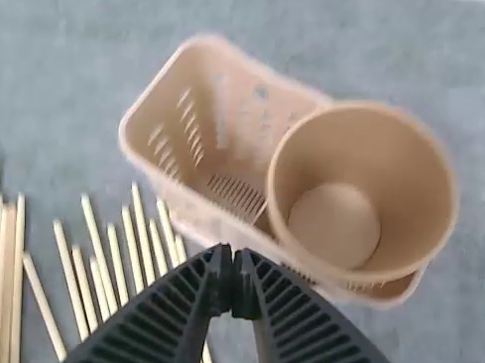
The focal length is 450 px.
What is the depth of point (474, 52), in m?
0.430
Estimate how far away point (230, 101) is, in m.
0.270
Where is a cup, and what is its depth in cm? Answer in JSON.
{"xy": [363, 199], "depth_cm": 25.2}
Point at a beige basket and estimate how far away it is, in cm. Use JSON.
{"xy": [204, 130], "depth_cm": 30.9}
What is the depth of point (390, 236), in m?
0.232
